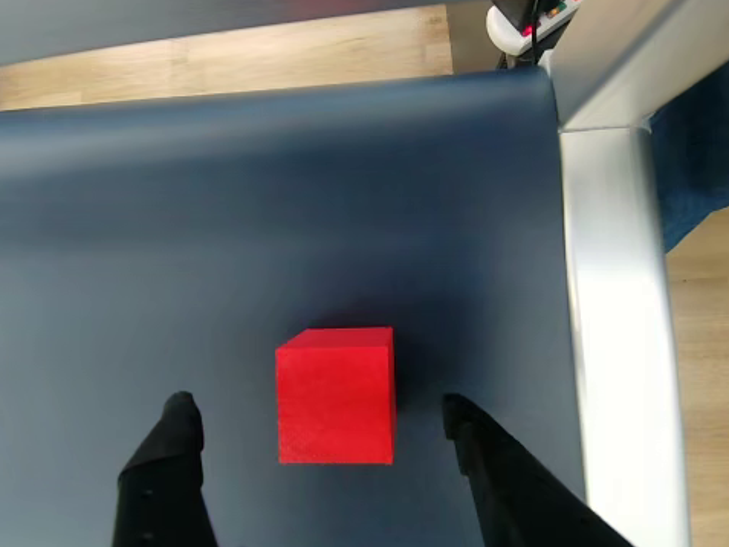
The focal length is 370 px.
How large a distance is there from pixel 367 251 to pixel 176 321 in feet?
0.286

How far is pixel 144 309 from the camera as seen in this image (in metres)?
0.164

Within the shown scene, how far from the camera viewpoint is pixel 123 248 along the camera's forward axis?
163 millimetres

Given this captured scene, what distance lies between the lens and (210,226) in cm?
15.9

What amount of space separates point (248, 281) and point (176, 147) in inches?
2.49

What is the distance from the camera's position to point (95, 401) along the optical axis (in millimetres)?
169

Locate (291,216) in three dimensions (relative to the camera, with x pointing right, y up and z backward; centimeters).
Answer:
(-3.1, 2.4, -15.7)

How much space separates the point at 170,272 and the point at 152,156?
0.161ft

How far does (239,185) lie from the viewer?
6.16 inches

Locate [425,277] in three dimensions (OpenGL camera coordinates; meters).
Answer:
(0.026, -0.002, -0.156)

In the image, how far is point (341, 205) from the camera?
15.5 centimetres

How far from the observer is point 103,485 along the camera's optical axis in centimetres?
17.3

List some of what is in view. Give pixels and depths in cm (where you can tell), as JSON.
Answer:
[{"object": "red cube", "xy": [336, 394]}, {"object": "pale metal rail", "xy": [621, 350]}, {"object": "dark blue tabletop", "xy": [126, 243], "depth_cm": 16.2}]

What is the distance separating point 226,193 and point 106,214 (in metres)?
0.053

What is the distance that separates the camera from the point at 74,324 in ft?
0.548
